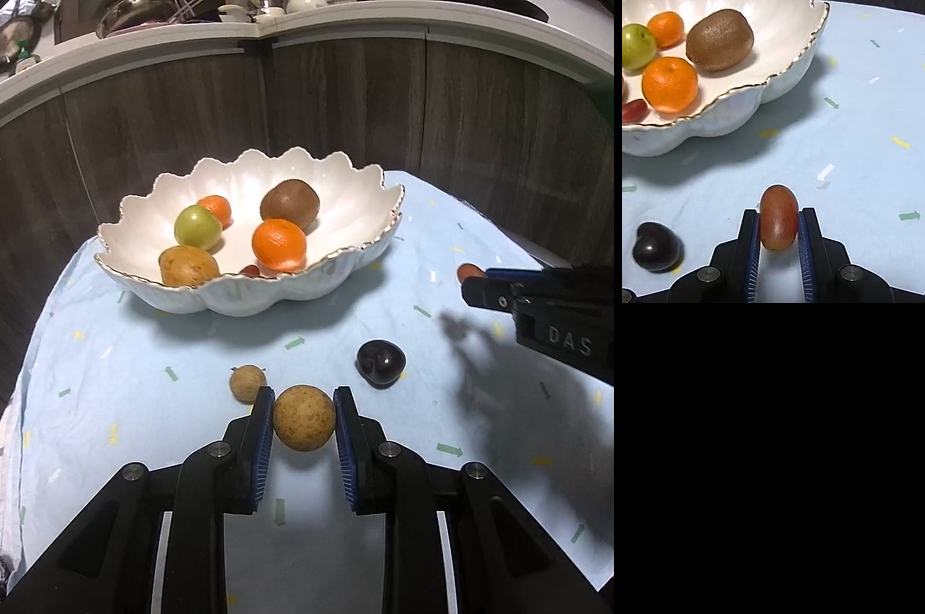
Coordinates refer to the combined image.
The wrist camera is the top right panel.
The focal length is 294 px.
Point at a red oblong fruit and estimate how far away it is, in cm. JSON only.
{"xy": [629, 110], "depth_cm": 21.7}
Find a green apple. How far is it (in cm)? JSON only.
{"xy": [633, 47], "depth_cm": 25.1}
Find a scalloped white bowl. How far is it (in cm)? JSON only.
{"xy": [788, 3], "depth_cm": 27.5}
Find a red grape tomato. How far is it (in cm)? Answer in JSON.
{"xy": [779, 223], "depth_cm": 11.5}
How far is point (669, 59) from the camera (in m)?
0.22
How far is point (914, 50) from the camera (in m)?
0.28
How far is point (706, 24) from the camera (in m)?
0.24
